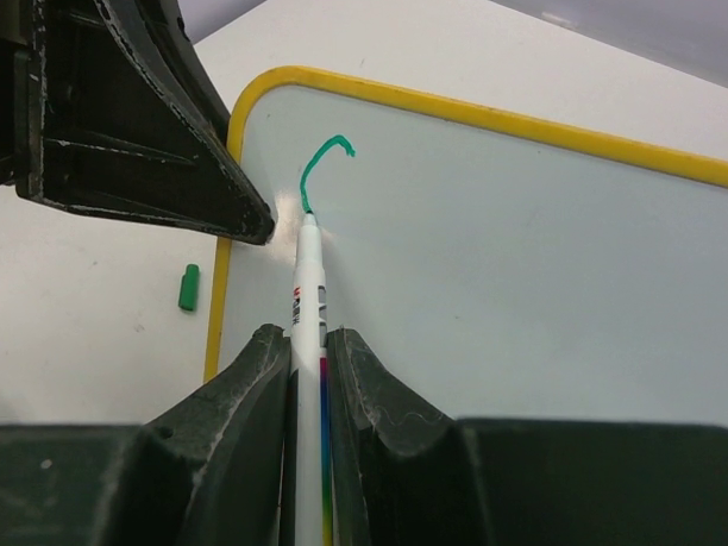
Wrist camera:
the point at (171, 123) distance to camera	168 mm.
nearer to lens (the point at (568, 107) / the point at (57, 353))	The point at (57, 353).
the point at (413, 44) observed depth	605 mm.
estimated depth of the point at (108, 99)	164 mm.
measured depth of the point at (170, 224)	182 mm.
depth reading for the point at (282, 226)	190 mm.
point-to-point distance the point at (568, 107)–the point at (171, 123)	470 mm.
